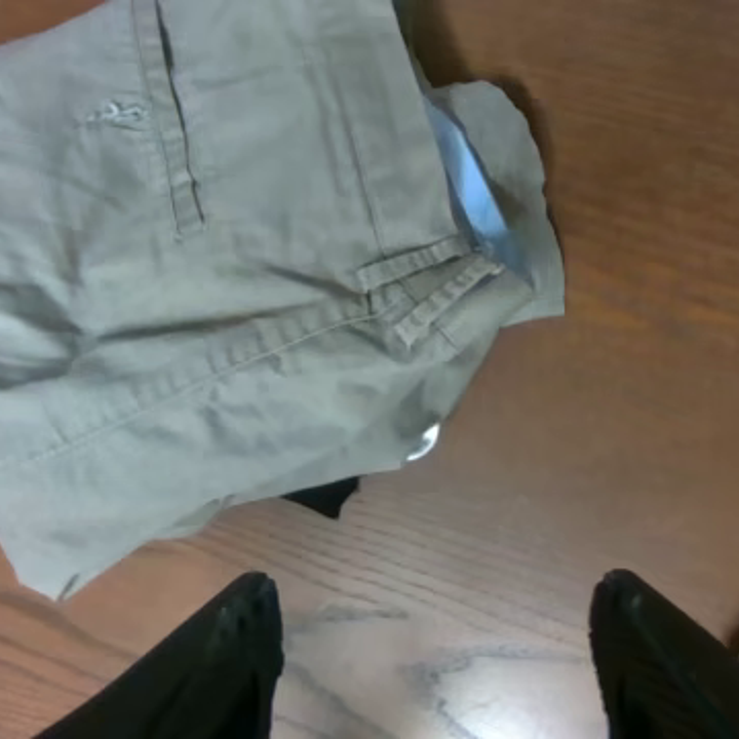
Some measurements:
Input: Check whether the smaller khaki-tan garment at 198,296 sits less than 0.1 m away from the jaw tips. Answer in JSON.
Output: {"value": false}
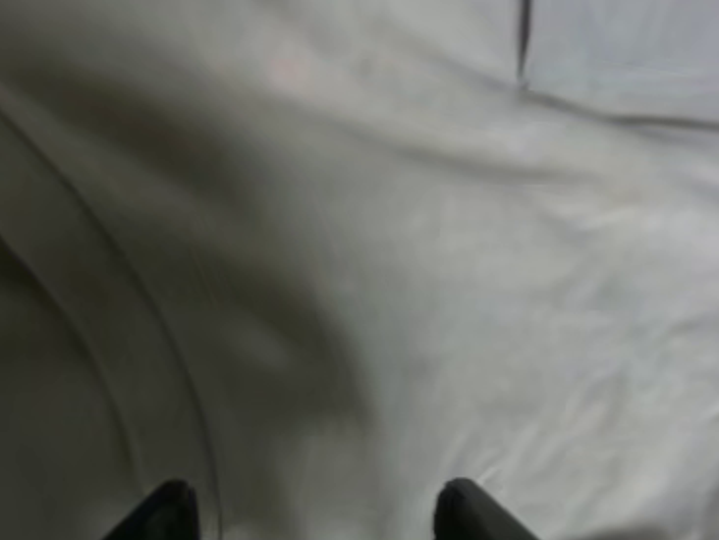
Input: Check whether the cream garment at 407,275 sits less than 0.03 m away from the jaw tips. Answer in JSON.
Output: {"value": false}
